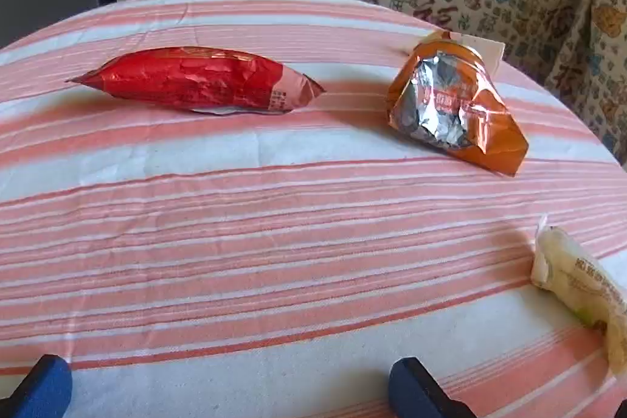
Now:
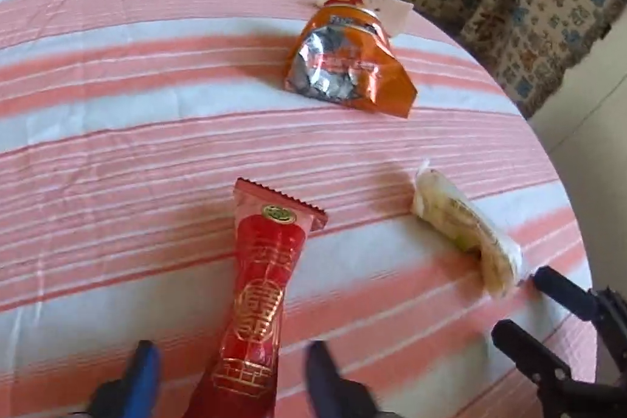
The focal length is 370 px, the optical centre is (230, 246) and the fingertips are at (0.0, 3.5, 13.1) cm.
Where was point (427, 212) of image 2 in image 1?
[551, 278]
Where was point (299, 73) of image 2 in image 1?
[406, 110]
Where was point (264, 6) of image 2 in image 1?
[352, 53]
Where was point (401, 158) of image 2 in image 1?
[515, 215]
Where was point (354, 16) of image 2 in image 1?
[458, 53]
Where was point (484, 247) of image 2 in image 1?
[612, 318]
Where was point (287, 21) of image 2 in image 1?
[378, 67]
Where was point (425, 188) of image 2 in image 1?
[548, 248]
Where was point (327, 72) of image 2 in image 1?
[437, 111]
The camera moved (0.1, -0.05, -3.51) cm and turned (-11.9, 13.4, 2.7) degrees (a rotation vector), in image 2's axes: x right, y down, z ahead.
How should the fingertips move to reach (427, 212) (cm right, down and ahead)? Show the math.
Match in image 1: (551, 278)
Lens distortion: too large to triangulate
Estimated depth ≈ 17.2 cm
Right of the camera ≈ 10.3 cm
Down from the camera ≈ -1.7 cm
From the fingertips = (right, down, depth) - fingertips = (10.3, -1.7, 17.2) - (0.0, 3.5, 13.1) = (10.3, -5.2, 4.1) cm
Between the fingers? no
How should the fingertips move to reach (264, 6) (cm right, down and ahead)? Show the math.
Match in image 1: (352, 53)
Lens distortion: too large to triangulate
Estimated depth ≈ 24.6 cm
Right of the camera ≈ 2.7 cm
Down from the camera ≈ -18.9 cm
From the fingertips = (right, down, depth) - fingertips = (2.7, -18.9, 24.6) - (0.0, 3.5, 13.1) = (2.7, -22.4, 11.5) cm
Between the fingers? no
